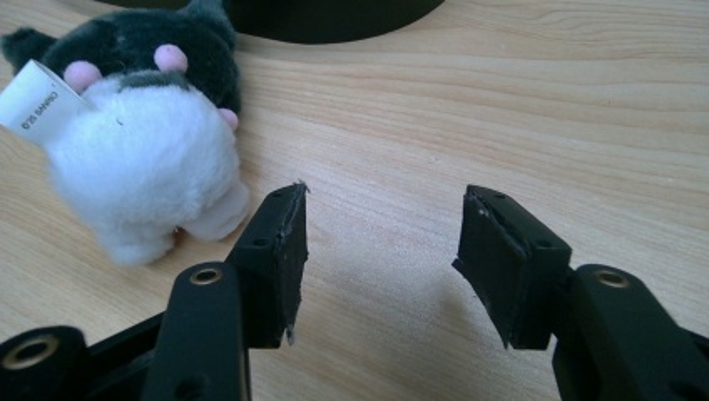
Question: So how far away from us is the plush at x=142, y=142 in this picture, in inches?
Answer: approximately 3.8 inches

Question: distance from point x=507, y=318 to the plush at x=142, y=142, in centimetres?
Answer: approximately 9.9 centimetres

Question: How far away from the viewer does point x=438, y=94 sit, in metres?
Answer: approximately 0.162 metres

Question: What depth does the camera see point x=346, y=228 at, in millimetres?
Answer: approximately 131 millimetres

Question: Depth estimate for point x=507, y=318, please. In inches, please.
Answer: approximately 3.0 inches

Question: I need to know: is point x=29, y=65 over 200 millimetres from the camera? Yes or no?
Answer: no

